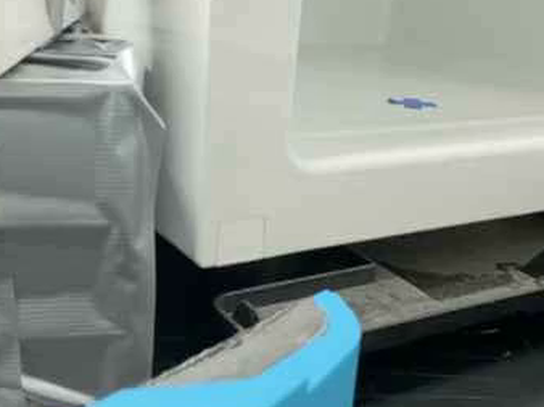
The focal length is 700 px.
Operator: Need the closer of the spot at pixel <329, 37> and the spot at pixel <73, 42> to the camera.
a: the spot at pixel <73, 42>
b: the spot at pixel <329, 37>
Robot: a
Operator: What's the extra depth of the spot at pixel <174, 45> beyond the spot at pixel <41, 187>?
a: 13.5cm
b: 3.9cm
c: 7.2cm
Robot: b
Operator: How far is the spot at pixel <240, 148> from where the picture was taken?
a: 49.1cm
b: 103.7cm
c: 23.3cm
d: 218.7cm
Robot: c
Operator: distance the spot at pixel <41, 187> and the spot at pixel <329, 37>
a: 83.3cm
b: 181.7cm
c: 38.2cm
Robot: c
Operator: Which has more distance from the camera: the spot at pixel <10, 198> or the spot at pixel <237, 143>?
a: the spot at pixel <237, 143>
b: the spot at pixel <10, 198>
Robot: a
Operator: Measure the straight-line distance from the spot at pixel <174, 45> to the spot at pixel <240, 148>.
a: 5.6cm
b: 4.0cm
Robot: b
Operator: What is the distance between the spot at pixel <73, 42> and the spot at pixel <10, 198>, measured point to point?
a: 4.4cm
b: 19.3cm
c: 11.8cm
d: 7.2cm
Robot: d
